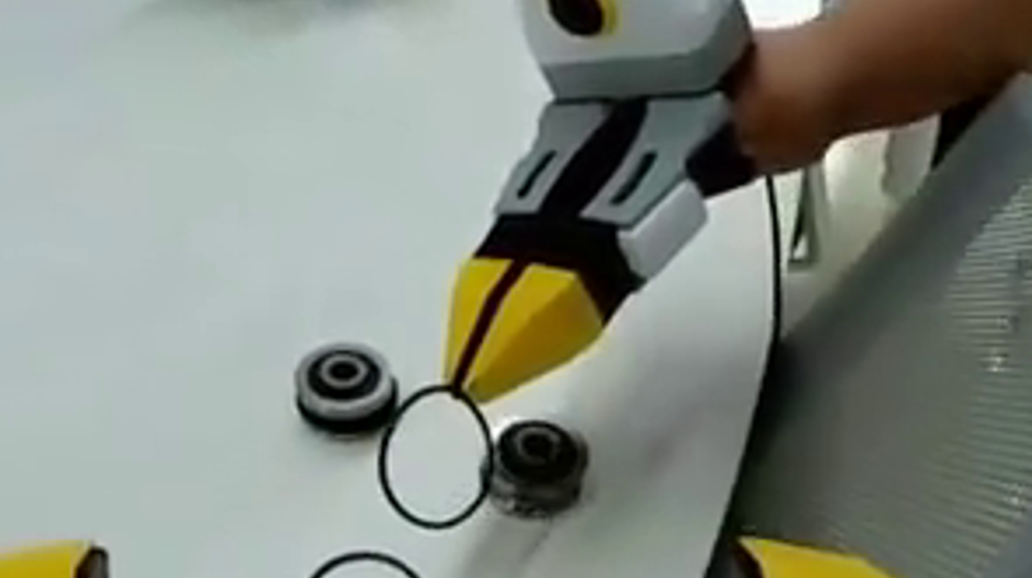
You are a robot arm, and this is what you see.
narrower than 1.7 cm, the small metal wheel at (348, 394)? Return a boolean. false
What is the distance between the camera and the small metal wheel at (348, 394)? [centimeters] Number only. 29.9
